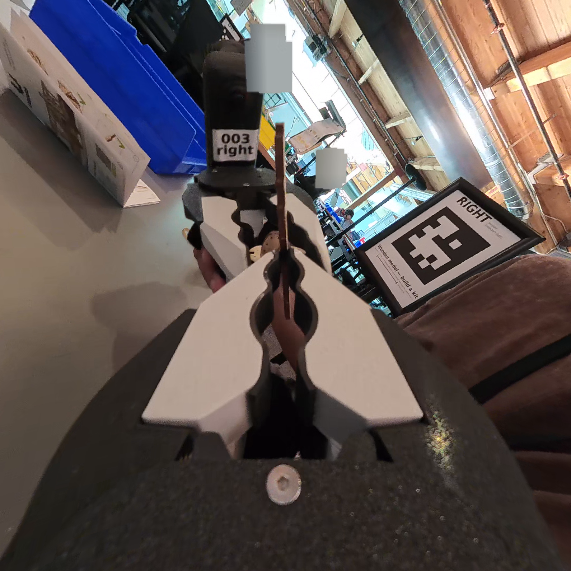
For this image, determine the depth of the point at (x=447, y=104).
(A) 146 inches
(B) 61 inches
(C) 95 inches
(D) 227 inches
(A)
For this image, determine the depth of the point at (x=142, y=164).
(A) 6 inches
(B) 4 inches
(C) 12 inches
(C)
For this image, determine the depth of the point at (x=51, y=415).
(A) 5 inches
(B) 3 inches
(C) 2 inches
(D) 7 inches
(D)
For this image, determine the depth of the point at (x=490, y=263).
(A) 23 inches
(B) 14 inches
(A)
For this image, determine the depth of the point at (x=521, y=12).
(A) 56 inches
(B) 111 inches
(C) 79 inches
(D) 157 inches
(B)
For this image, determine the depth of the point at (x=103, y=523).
2 inches
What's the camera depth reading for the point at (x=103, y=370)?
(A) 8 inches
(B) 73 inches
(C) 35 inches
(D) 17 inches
(A)
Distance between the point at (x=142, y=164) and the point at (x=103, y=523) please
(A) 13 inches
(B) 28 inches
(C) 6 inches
(A)
